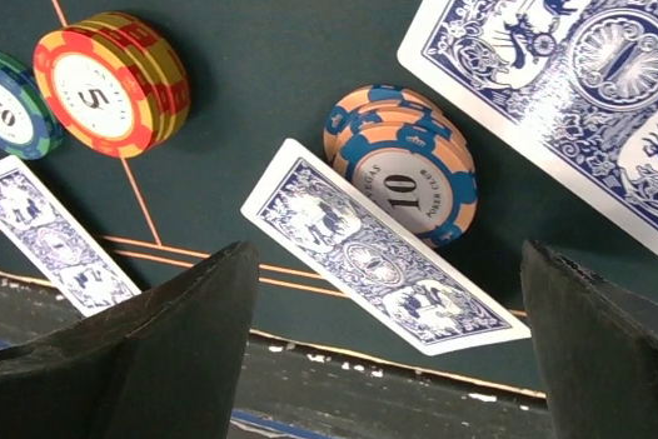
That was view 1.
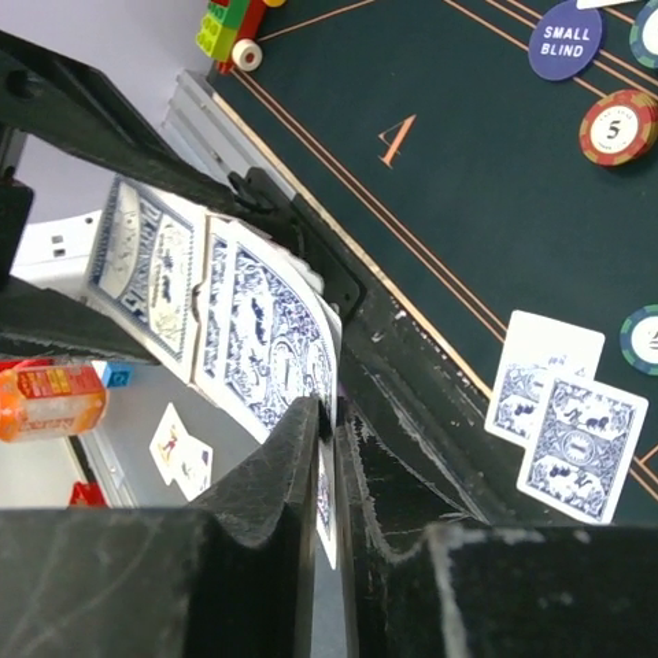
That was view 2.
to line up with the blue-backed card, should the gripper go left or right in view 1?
left

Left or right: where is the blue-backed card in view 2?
right

